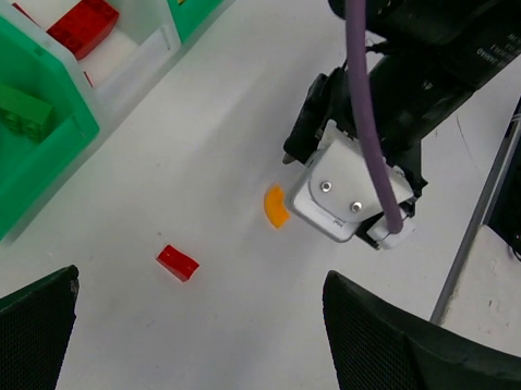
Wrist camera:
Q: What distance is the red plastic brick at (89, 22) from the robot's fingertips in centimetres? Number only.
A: 32.3
